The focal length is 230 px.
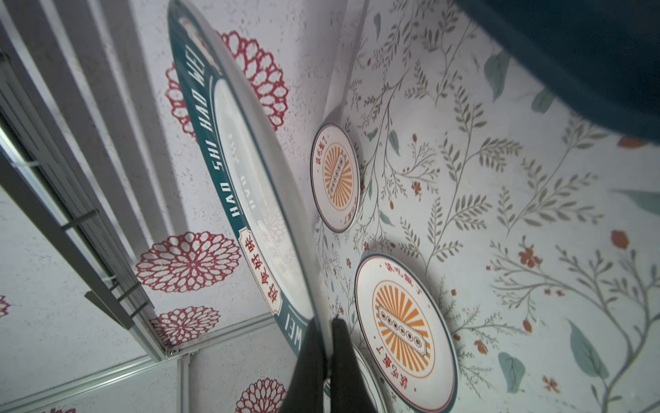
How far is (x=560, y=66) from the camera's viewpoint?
92mm

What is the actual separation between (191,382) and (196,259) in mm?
433

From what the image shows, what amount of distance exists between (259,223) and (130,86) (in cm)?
27.0

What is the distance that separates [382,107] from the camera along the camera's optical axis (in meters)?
0.295

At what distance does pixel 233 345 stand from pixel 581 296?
89.8 centimetres

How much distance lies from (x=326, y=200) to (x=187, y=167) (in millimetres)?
251

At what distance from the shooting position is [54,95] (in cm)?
26.7

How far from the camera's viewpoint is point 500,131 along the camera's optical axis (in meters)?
0.179

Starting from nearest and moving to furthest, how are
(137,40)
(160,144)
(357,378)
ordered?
(357,378) → (137,40) → (160,144)

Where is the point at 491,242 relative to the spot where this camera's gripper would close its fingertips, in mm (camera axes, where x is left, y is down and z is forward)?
(-140, -18, 100)

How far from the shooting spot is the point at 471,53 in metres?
0.191

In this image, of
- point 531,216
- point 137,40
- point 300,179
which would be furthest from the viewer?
point 300,179

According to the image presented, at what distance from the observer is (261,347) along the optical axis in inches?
31.57

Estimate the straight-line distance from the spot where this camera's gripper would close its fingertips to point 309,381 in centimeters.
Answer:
3.2

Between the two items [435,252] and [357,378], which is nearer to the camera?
[357,378]

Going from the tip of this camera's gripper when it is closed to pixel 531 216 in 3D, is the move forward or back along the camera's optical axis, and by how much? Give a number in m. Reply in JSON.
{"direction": "forward", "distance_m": 0.073}

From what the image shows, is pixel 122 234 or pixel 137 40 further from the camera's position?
pixel 122 234

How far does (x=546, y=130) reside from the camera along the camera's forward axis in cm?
15.4

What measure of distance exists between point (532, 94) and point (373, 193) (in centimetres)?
20.0

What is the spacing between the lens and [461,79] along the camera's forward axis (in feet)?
0.658

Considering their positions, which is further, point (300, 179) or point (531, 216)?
point (300, 179)

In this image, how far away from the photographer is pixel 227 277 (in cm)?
61.9

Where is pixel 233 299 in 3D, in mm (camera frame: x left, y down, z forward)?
(286, 278, 697)

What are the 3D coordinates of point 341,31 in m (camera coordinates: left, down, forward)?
(-0.021, -0.242, 0.351)

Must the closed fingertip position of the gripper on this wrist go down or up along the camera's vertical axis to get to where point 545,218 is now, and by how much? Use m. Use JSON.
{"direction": "up", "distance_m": 0.039}

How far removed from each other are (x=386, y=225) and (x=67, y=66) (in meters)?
0.414

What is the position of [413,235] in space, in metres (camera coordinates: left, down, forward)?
(-0.102, 0.039, 0.275)
